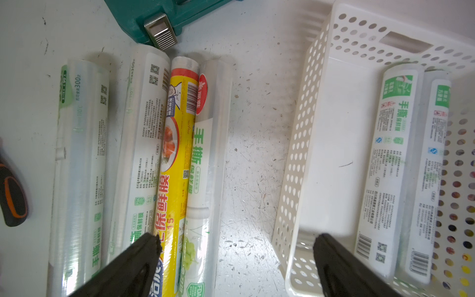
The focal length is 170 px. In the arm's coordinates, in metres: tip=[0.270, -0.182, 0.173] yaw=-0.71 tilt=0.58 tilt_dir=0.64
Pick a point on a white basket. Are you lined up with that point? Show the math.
White basket: at (348, 59)
Where the gripper would land: (222, 192)
Offset right in the image: about 0.210 m
Offset up in the image: about 0.205 m
Image right, in the arm's axes = (cos(yaw), sin(yaw)) = (cos(-0.71), sin(-0.71)) = (0.758, -0.652)
Image up, in the arm's axes = (-sin(yaw), cos(yaw)) = (0.652, 0.758)
Move = offset right * image right + offset up * image up = 0.210 * (0.758, -0.652) + 0.205 * (0.652, 0.758) = (0.293, 0.018) m
Goal = tip + move = (0.270, -0.182) + (0.293, 0.018) = (0.563, -0.164) m
Length of the move = sqrt(0.293^2 + 0.018^2) = 0.294 m
Lined up (within 0.02 m)? 0.294 >= 0.02, so no
